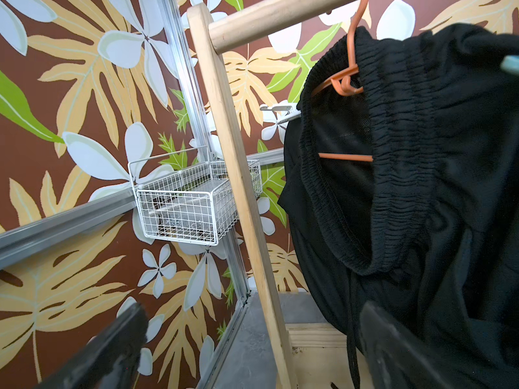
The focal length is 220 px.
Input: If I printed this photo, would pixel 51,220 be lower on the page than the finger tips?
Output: no
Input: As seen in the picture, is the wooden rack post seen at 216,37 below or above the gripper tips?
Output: above
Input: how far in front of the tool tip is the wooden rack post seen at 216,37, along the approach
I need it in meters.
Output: approximately 0.218 meters
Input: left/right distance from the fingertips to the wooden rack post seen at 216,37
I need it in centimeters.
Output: left: 3.9 centimeters
